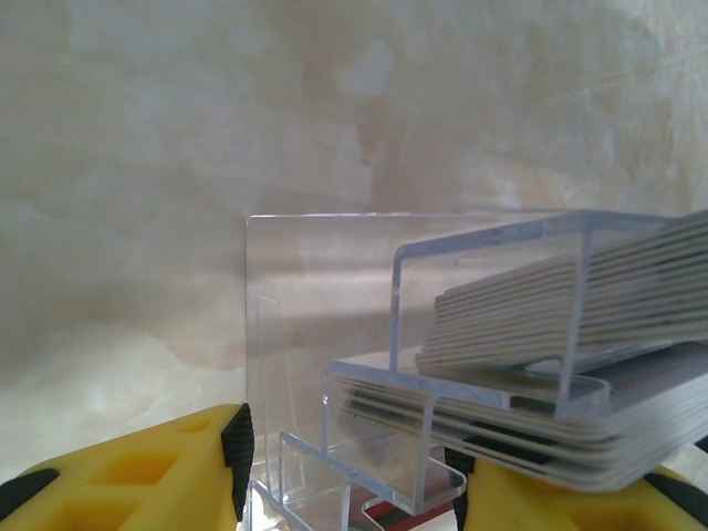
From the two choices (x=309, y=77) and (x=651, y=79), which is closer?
(x=309, y=77)

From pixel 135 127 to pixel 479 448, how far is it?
0.346 feet

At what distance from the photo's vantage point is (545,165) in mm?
202

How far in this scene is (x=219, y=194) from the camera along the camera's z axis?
121 mm

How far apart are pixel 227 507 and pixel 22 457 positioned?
6.0cm

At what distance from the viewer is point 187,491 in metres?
0.060

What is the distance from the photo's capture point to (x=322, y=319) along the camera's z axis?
0.471 ft

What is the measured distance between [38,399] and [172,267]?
1.72 inches

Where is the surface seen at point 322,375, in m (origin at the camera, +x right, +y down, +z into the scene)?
(-0.008, 0.035, 0.142)

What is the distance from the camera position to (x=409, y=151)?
0.515ft

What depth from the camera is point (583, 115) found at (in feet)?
0.707

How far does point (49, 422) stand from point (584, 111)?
0.250 metres

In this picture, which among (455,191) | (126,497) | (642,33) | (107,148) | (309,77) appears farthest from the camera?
(642,33)

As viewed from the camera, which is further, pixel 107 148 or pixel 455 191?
pixel 455 191

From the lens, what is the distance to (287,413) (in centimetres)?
14.0

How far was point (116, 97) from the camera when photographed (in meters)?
0.105

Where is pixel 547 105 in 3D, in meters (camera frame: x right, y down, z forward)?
(0.092, -0.075, 0.198)

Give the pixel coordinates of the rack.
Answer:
(365, 443)
